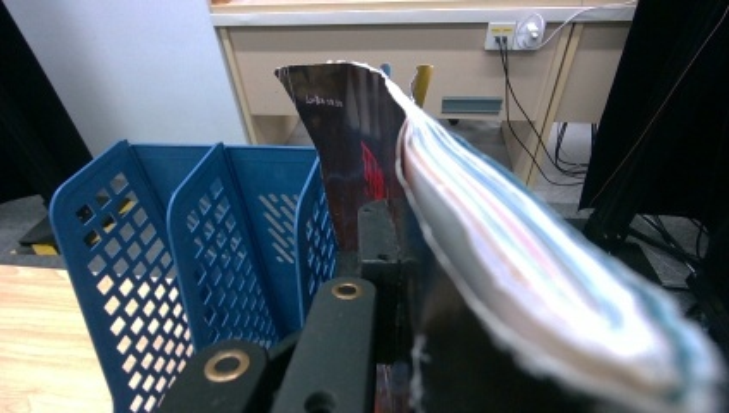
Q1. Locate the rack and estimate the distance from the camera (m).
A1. (198, 250), 0.27 metres

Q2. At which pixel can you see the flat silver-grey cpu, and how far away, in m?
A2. flat silver-grey cpu not found

